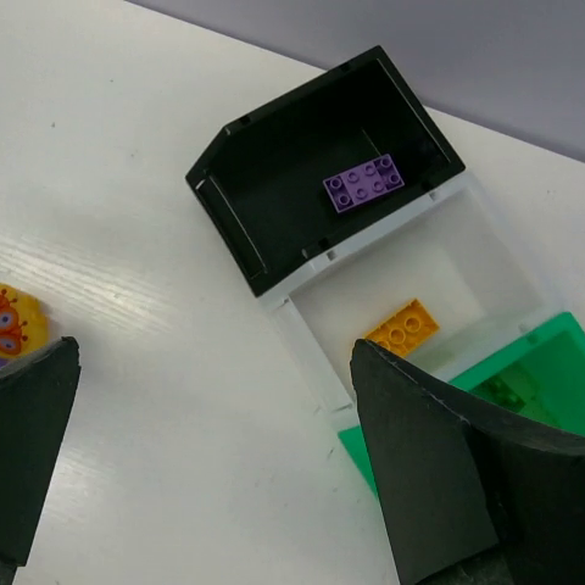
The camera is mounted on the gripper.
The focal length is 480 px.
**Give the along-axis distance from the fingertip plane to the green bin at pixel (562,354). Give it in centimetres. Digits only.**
10.6

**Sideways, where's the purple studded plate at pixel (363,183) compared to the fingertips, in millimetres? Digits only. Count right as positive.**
+117

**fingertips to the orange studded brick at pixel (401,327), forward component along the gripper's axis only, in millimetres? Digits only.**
146

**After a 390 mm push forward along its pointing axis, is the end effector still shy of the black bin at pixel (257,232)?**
no

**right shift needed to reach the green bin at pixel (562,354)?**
yes

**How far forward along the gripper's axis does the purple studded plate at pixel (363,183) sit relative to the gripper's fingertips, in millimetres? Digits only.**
252

